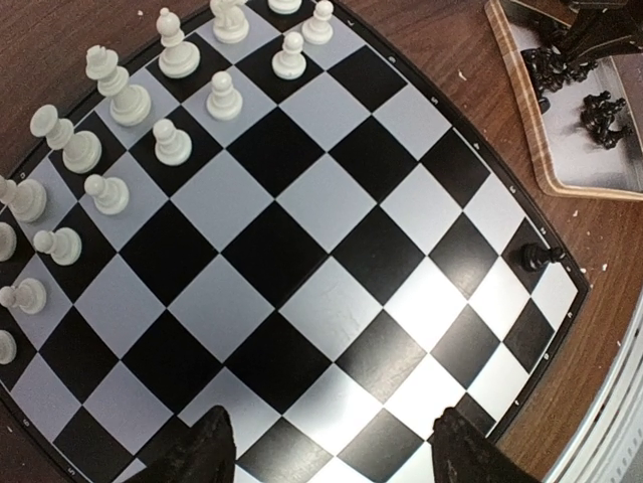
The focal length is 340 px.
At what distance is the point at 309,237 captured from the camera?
13.9 centimetres

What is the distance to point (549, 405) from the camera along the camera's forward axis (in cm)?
18.0

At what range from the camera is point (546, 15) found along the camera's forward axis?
204 millimetres

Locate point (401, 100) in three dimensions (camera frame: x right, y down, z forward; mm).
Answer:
(36, -76, 157)

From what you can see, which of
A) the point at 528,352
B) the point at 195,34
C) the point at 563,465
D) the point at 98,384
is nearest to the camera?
the point at 98,384

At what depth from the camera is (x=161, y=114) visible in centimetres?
13.0

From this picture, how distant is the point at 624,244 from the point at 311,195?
26.9 centimetres

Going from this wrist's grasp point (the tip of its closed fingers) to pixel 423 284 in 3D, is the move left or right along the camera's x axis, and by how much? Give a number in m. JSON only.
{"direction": "right", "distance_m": 0.041}

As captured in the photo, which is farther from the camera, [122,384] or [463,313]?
[463,313]

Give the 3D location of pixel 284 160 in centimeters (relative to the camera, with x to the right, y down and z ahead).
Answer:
(-1.9, -3.9, 14.0)

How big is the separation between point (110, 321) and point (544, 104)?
277mm

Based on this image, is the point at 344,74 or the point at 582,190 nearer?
the point at 344,74

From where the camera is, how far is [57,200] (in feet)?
0.381

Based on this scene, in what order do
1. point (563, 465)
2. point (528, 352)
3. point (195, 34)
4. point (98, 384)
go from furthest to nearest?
point (563, 465) > point (528, 352) > point (195, 34) > point (98, 384)

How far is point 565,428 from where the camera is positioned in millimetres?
182

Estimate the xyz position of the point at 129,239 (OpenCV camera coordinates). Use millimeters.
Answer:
(-83, -5, 123)

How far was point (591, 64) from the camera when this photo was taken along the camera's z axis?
206 millimetres

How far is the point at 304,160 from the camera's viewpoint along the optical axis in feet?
0.466

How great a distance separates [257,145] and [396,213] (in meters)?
0.068

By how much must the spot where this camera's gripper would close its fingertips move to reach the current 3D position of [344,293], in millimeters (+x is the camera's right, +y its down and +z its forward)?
(5, -36, 47)

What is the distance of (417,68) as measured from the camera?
16.2 centimetres

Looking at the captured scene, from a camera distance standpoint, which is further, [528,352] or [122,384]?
[528,352]

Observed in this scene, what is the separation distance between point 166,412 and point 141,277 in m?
0.057

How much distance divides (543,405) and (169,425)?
0.719 ft

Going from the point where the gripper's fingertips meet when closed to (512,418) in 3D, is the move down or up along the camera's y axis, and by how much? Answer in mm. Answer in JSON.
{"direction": "down", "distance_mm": 39}

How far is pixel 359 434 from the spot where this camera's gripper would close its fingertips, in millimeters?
51

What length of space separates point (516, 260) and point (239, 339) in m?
0.143
